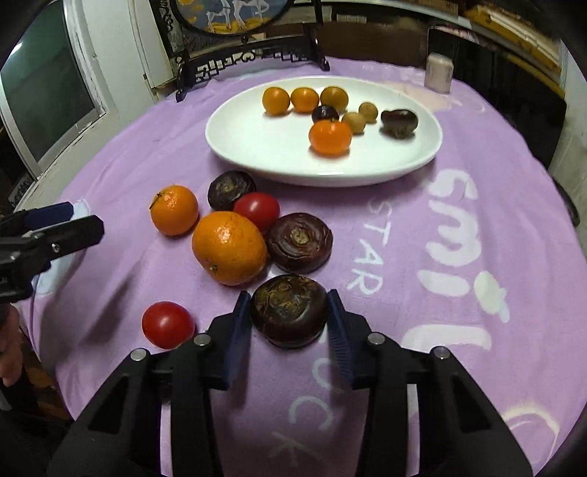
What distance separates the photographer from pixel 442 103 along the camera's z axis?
0.932ft

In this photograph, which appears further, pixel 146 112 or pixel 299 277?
pixel 146 112

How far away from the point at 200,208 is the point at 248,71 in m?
0.520

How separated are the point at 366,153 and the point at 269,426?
0.740 feet

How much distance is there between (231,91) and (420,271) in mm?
472

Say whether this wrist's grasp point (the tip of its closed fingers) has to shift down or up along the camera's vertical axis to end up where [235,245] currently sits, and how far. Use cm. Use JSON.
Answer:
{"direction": "up", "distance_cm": 3.4}

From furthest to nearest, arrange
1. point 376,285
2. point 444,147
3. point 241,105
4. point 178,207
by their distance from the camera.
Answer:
point 241,105 > point 444,147 > point 178,207 > point 376,285

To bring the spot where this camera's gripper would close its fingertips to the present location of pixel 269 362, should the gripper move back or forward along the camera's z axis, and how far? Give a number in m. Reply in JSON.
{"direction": "back", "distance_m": 0.019}

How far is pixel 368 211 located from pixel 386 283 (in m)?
0.059

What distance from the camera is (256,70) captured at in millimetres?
482

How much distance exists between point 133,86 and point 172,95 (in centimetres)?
90.6

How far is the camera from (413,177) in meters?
0.180

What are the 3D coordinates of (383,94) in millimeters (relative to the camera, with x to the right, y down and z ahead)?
(130, -204, 248)

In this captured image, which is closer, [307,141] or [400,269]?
[400,269]

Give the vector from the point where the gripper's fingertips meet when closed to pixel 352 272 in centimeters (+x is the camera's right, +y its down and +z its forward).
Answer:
(3.7, -1.6, 0.7)

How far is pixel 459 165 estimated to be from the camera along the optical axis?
0.183m

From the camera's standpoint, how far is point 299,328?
0.101 meters

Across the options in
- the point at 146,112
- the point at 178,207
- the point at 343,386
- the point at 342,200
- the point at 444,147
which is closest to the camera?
the point at 343,386

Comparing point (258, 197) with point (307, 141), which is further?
point (307, 141)

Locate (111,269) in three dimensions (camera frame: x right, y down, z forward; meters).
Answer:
(-0.161, 0.027, 0.155)

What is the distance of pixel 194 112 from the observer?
13.07 inches

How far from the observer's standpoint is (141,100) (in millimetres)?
981

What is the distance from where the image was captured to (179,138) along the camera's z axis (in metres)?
0.268

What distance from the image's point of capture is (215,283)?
14.1cm

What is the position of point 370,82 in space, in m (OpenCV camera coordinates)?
(0.117, -0.232, 0.259)

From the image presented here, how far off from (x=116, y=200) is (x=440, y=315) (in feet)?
1.089

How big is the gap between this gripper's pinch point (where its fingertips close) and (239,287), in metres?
0.035
